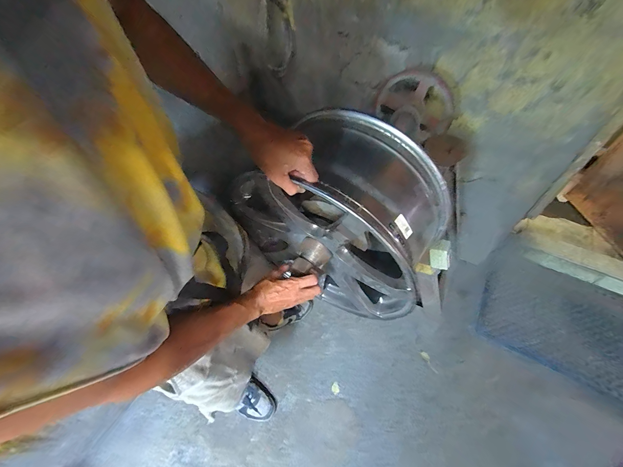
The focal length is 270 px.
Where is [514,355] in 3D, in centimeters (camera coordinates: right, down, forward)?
(83.1, 50.2, 110.3)

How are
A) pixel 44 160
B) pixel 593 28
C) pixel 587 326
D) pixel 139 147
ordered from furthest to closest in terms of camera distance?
pixel 587 326 > pixel 593 28 > pixel 139 147 > pixel 44 160

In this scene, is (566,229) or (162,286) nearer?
(162,286)

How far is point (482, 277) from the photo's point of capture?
1.305 meters

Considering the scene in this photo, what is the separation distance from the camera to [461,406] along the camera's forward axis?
1.047m

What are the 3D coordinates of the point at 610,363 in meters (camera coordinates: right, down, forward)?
(1.173, 0.508, 1.055)

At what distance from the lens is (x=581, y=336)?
1.123 m

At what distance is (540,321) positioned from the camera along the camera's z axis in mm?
1172

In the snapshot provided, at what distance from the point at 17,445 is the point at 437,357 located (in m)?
1.387

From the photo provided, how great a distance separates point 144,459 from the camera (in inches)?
38.77

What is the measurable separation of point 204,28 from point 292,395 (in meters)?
1.280

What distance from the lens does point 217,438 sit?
3.359 feet

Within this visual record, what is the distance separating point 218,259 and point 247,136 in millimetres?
208

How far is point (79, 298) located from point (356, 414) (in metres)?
1.116

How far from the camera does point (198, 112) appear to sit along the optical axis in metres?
0.902

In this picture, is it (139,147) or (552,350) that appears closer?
(139,147)

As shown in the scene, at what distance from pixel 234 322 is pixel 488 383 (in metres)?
1.134

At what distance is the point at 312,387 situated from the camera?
1100mm

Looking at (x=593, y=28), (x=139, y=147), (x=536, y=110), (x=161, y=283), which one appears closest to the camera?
(x=139, y=147)

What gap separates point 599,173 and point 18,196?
221.9 cm

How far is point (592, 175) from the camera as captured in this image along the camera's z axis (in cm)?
151.3

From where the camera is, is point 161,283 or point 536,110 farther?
point 536,110

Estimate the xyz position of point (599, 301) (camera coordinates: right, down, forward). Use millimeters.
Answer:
(1280, 303, 1196)
